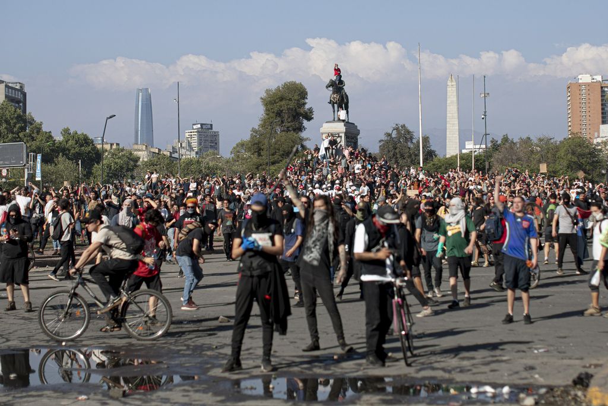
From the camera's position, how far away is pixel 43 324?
9.62 m

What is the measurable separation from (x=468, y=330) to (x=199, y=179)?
26847 mm

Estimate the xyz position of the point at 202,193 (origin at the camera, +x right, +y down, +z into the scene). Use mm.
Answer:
(-3621, -338, 27234)

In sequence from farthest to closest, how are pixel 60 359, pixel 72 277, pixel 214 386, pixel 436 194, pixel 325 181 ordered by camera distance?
pixel 325 181
pixel 436 194
pixel 72 277
pixel 60 359
pixel 214 386

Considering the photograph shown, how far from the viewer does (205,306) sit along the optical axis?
495 inches

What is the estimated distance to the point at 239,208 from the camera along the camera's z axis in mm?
26750

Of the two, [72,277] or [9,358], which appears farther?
[72,277]

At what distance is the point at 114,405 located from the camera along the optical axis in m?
6.69

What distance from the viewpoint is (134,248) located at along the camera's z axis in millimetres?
9898

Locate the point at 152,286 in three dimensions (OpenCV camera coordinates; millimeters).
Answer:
(-2023, 1113, 10250)

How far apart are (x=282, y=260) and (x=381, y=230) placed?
14.8 ft

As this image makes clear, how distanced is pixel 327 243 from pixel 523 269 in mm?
2885

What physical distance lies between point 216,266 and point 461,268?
936 cm

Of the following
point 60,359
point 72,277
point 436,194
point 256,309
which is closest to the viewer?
point 60,359

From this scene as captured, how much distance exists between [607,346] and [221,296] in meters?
7.14

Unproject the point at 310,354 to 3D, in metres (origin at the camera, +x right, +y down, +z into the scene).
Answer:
(0.07, 1.69, 8.53)

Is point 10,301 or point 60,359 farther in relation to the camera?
point 10,301

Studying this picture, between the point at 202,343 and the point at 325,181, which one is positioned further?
the point at 325,181

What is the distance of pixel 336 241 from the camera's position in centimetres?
905

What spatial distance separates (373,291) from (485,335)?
227 centimetres

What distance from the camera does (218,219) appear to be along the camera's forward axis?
25.0m

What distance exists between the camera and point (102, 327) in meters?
10.2

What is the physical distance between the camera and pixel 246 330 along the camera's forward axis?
401 inches
